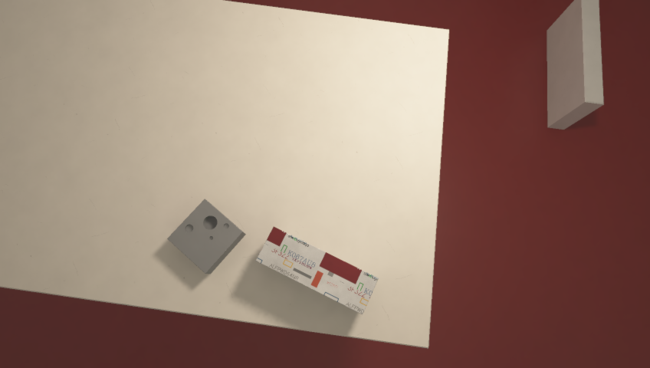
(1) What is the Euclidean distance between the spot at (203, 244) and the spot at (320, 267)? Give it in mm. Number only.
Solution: 232
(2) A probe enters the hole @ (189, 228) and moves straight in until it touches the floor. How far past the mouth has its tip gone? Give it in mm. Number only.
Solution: 6
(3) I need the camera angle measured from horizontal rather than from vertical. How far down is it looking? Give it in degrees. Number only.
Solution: 75
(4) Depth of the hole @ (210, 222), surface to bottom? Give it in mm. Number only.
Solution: 15
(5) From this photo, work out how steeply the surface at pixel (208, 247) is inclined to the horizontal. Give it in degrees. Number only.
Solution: 0
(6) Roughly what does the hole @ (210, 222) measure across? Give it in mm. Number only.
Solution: 28
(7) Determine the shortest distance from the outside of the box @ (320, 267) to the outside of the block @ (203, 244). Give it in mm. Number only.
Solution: 55
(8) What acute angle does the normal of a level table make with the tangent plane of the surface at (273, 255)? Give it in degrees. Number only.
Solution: 90
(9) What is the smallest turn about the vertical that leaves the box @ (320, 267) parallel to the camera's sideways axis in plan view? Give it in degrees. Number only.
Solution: 26
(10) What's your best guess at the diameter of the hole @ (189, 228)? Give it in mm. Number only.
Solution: 16
